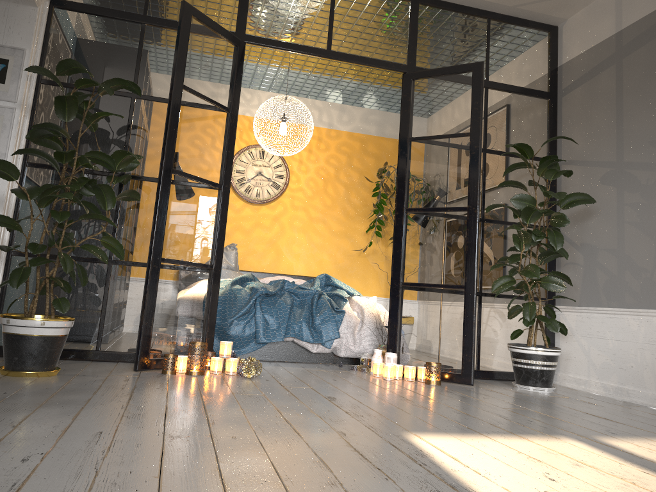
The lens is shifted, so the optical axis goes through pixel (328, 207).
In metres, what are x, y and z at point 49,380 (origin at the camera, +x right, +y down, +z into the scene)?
(-1.37, 0.85, 2.78)

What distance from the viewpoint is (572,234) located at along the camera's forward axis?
4433mm

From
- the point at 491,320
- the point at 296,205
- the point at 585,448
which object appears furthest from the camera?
the point at 296,205

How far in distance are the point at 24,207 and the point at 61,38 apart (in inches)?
46.1

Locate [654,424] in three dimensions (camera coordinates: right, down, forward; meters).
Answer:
(1.65, 1.10, 2.87)

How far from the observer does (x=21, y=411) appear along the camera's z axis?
2091mm

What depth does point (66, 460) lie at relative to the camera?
1554 millimetres

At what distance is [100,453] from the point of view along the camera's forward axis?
5.40 feet

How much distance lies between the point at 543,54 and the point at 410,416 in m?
3.52

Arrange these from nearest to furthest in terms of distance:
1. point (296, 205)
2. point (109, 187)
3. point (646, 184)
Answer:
1. point (109, 187)
2. point (646, 184)
3. point (296, 205)

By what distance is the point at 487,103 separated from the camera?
183 inches

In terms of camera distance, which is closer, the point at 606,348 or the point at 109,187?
the point at 109,187

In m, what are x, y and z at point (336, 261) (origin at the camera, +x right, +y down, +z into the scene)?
(0.10, 0.66, 6.87)

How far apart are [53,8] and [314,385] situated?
3.04 metres

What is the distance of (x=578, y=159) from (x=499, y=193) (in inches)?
25.9

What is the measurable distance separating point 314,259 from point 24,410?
4.81m

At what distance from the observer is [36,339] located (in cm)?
285

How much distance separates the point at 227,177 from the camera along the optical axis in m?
3.97

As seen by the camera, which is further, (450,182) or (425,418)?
(450,182)

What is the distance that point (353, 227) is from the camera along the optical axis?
6992 millimetres

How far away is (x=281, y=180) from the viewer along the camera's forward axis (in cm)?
679

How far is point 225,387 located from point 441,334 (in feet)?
5.45

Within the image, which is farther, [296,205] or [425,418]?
[296,205]
